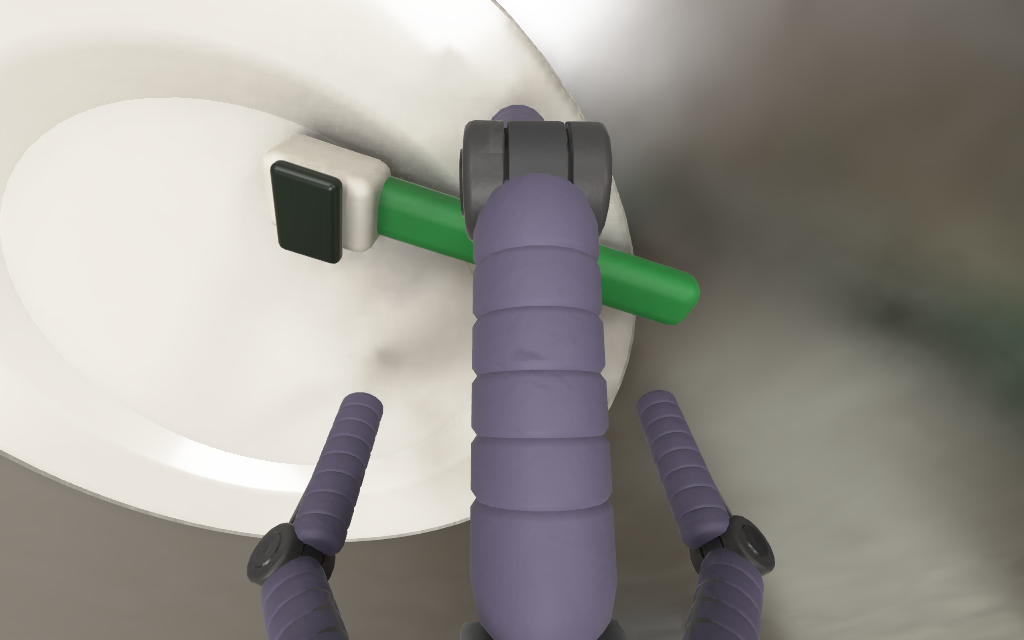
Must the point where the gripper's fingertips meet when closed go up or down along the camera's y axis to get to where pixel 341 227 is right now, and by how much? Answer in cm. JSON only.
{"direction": "up", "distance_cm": 2.8}

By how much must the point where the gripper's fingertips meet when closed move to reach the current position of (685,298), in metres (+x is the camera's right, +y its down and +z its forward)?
(0.047, -0.011, -0.014)

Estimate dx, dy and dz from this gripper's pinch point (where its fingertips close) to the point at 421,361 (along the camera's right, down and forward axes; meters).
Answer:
(-0.035, 0.011, 0.036)

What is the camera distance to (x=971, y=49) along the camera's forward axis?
4.45 inches

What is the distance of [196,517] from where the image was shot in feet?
0.69

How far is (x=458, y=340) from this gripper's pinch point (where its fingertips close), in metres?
0.04

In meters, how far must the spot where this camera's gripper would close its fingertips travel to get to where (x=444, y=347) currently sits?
0.04

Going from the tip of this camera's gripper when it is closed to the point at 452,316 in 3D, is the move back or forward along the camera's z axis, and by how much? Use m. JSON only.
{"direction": "forward", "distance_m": 0.023}

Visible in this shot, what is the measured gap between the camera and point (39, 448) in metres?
0.18

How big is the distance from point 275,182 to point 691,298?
108mm

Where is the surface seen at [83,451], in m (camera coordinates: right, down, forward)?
(-0.179, 0.055, 0.179)

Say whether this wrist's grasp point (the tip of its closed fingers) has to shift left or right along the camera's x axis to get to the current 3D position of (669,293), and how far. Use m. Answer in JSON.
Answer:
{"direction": "right", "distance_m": 0.043}

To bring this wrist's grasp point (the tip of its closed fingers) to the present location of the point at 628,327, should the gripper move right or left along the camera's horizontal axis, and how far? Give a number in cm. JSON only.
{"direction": "right", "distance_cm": 4.0}

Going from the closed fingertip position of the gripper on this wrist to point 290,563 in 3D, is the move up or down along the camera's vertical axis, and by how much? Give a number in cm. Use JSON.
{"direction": "down", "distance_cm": 5.2}

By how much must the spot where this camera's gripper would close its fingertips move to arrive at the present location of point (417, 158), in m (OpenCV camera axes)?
(-0.025, -0.048, -0.018)

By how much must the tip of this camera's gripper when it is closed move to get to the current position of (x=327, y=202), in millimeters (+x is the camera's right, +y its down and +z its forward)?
(-43, -32, -32)

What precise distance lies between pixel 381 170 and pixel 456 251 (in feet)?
0.09

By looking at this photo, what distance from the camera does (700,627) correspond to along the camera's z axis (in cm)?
8.7

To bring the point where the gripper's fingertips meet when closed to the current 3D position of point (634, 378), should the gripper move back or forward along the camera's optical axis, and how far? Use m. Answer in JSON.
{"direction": "forward", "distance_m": 0.052}
